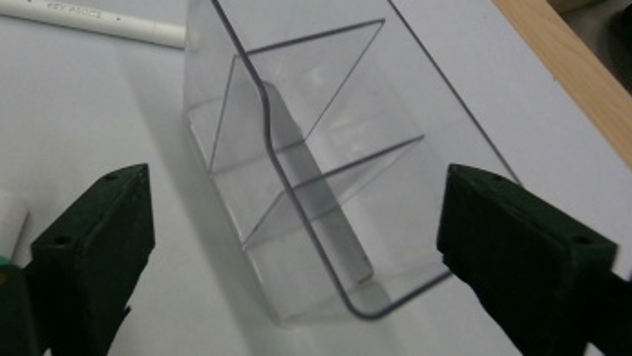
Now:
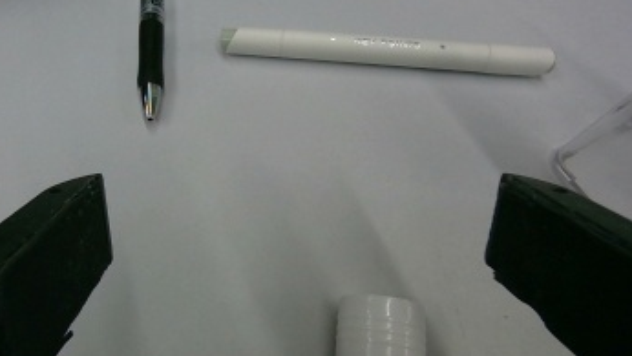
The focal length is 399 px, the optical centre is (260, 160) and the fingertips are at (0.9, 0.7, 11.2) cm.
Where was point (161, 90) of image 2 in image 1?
out of view
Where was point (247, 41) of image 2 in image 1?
out of view
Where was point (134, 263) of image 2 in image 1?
out of view
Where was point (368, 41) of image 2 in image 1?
[59, 6]
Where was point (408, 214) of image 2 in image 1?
[61, 141]
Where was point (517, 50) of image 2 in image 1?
[171, 27]
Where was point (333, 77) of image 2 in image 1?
[33, 33]
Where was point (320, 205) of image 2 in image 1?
out of view
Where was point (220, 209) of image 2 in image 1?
out of view
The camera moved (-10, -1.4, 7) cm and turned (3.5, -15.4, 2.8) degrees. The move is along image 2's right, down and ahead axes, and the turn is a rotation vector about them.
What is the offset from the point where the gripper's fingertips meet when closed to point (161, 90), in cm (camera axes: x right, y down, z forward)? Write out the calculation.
In image 1: out of view, so can't triangulate
Depth ≈ 17.9 cm
Right of the camera = (x - centre x) × depth / focal length = (161 - 260) × 17.9 / 399 = -4.4 cm
Down from the camera = (y - centre y) × depth / focal length = (90 - 160) × 17.9 / 399 = -3.1 cm
Offset = (right, down, depth) - fingertips = (-4.4, -3.1, 17.9) - (0.9, 0.7, 11.2) = (-5.3, -3.8, 6.7) cm
Between the fingers? no
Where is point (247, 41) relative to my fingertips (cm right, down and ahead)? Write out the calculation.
In image 1: out of view, so can't triangulate
Depth ≈ 18.1 cm
Right of the camera = (x - centre x) × depth / focal length = (247 - 260) × 18.1 / 399 = -0.6 cm
Down from the camera = (y - centre y) × depth / focal length = (41 - 160) × 18.1 / 399 = -5.4 cm
Offset = (right, down, depth) - fingertips = (-0.6, -5.4, 18.1) - (0.9, 0.7, 11.2) = (-1.5, -6.1, 6.9) cm
Between the fingers? no
